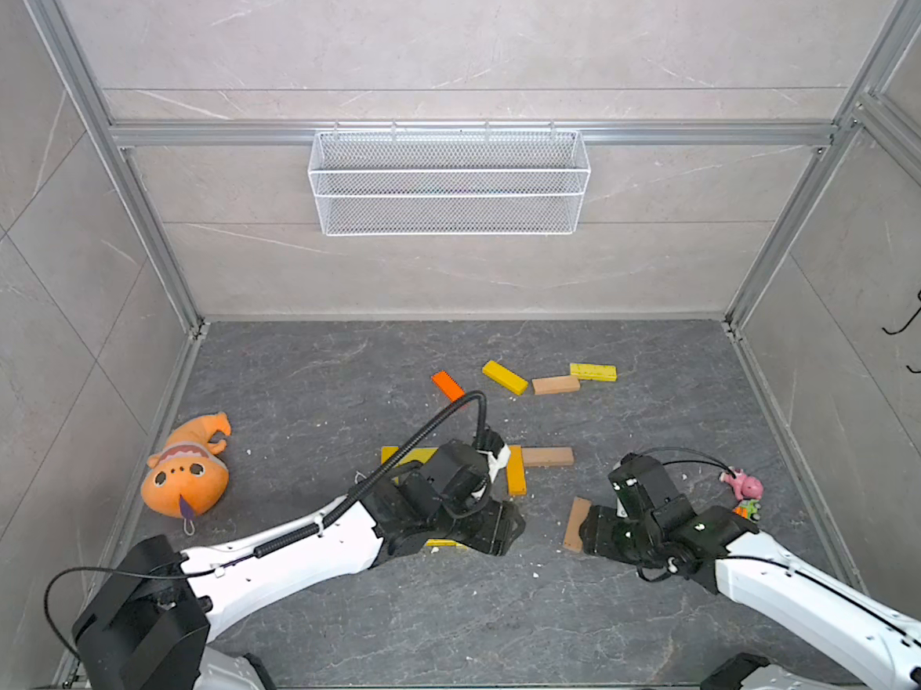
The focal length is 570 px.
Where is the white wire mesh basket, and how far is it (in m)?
(508, 193), 0.952 m
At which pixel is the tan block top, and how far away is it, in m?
(545, 385), 1.113 m
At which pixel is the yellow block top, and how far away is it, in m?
(505, 378), 1.120 m
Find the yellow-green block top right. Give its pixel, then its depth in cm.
(581, 370), 112.8 cm
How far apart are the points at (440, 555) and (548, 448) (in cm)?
27.7
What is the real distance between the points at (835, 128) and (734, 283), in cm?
35.8
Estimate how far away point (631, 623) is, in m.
0.841
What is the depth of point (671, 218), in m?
1.084
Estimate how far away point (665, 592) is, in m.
0.870
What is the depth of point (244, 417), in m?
1.072
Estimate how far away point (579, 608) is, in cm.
85.4
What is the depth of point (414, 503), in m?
0.628
